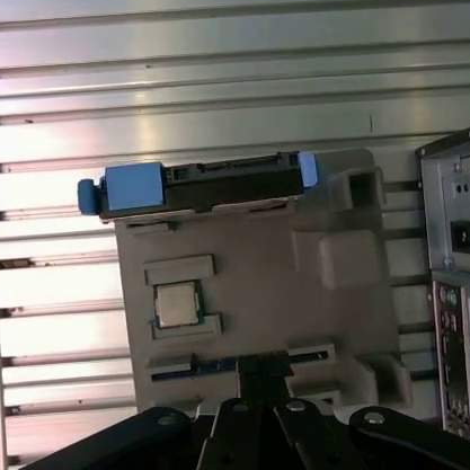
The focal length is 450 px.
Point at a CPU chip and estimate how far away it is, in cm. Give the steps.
Position in the image: (174, 304)
Endpoints: (156, 307), (198, 302)
Size in the image = sqrt((198 - 156)^2 + (307 - 302)^2) = 42 px
Physical size: about 3.4 cm
Distance = focal length * physical size / size in the image = 450 * 3.4 / 42 = 36.4 cm
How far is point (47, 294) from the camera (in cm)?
36.8
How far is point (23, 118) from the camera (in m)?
0.38
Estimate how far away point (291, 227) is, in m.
0.37
